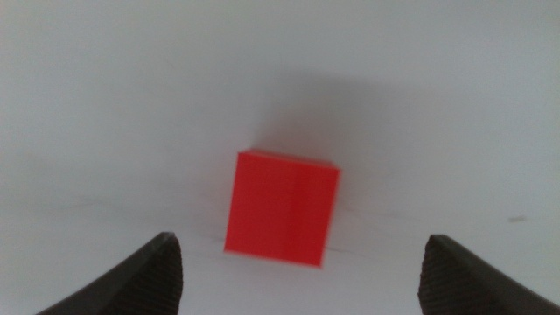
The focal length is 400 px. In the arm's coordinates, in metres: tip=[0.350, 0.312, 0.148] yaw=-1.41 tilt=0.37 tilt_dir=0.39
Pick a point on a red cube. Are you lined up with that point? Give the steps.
Red cube: pixel (284, 186)
Spot straight below the gripper: (305, 228)
Error right in the picture ≈ -0.010 m
Error up in the picture ≈ 0.019 m
Picture right, in the arm's axes = (cos(yaw), sin(yaw)) = (cos(-1.41), sin(-1.41)) = (0.160, -0.987)
Picture up, in the arm's axes = (-sin(yaw), cos(yaw)) = (0.987, 0.160)
Move = error right * picture right + error up * picture up = -0.010 * (0.160, -0.987) + 0.019 * (0.987, 0.160) = (0.017, 0.013) m
New position = tip + move = (0.350, 0.312) + (0.017, 0.013) = (0.367, 0.325) m
Length of the move = sqrt(0.017^2 + 0.013^2) = 0.021 m
Lined up (within 0.02 m)? 0.021 >= 0.02, so no
